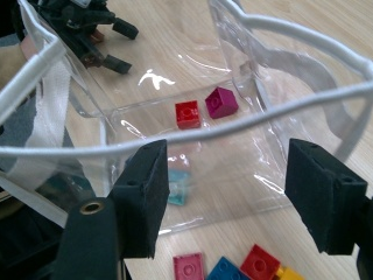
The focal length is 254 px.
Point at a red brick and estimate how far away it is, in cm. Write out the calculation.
Position in the image: (188, 115)
Edge pixels: (175, 117), (198, 113)
Span in pixels = sqrt((198 - 175)^2 + (117 - 113)^2) = 23 px
Actual span ≈ 3.2 cm
Distance = focal length * actual span / span in pixels = 254 * 3.2 / 23 = 35.3 cm
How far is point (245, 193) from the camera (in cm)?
31.2
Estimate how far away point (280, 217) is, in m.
0.297
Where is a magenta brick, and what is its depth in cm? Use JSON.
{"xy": [221, 103], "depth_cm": 34.1}
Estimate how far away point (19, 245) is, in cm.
34.0
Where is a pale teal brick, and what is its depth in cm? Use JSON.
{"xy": [178, 187], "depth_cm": 32.3}
